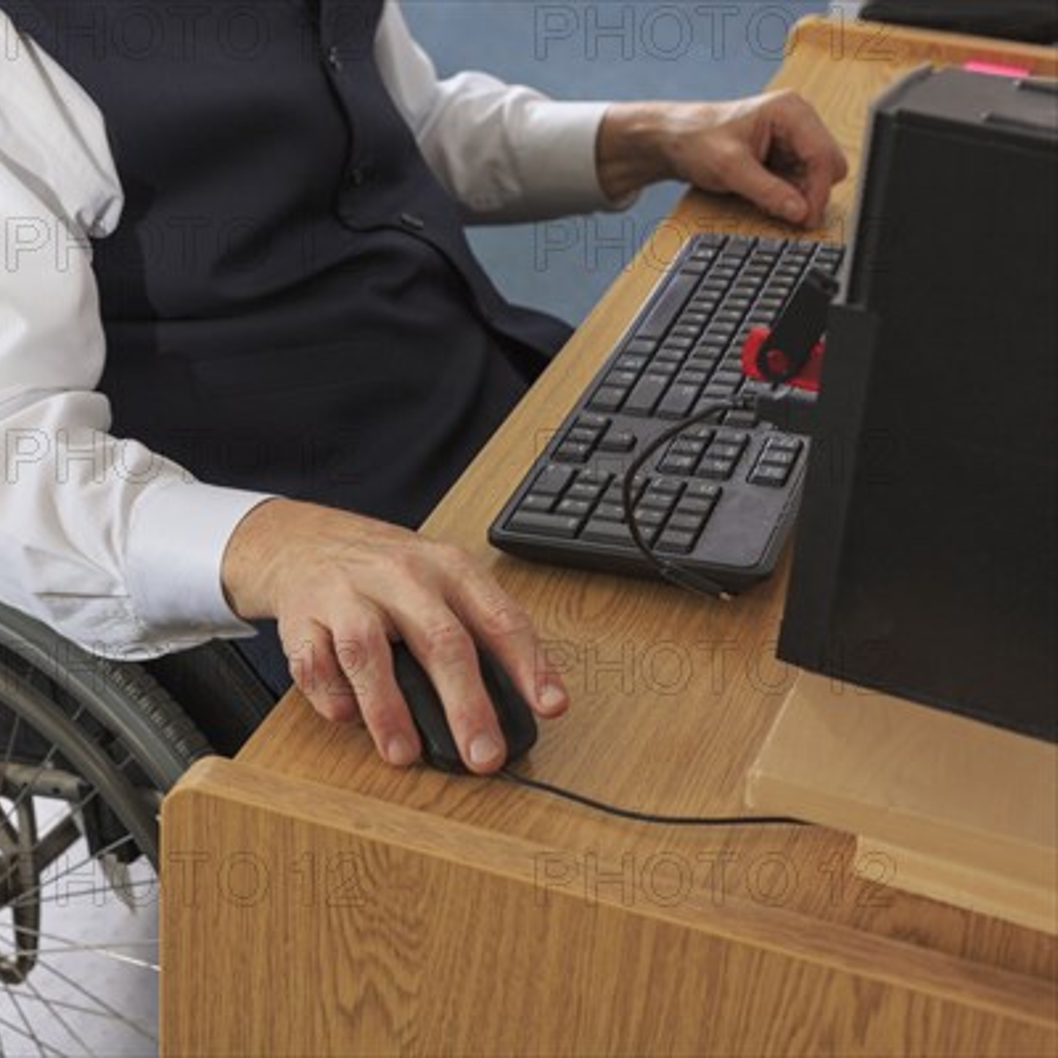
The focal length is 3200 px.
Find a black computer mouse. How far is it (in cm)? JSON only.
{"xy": [437, 712], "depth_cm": 163.3}
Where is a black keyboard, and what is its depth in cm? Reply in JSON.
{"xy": [704, 461], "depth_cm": 184.9}
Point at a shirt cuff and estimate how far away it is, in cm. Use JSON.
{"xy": [186, 562], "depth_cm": 181.2}
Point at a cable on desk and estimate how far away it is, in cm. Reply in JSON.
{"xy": [646, 815], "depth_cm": 159.4}
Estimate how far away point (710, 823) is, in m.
1.589
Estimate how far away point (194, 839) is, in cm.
162.0
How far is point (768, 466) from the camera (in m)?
1.839
